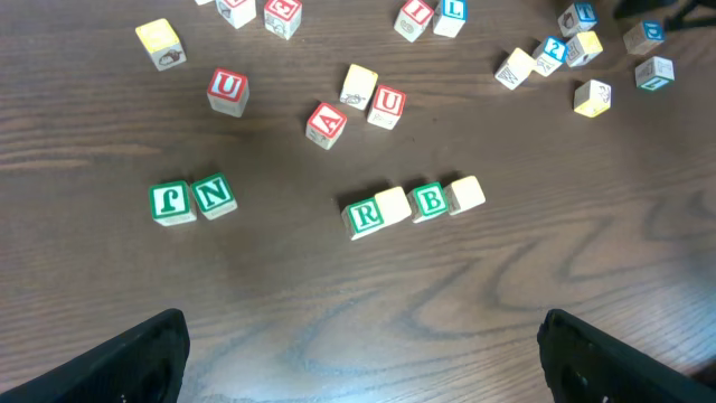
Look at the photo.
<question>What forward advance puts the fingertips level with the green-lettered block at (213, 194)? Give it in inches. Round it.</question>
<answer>~8 in</answer>
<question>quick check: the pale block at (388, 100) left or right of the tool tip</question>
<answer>Right</answer>
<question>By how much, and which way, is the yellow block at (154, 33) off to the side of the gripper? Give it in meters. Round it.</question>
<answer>0.20 m left</answer>
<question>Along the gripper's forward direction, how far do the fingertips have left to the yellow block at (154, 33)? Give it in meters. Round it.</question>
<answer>~0.31 m</answer>
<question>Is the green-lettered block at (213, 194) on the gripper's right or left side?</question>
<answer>Left</answer>
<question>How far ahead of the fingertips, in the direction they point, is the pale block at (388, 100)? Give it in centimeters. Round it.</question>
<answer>~31 cm</answer>
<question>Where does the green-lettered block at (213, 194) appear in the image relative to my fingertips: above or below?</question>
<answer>Above</answer>
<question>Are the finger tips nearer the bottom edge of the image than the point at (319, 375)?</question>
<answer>No</answer>
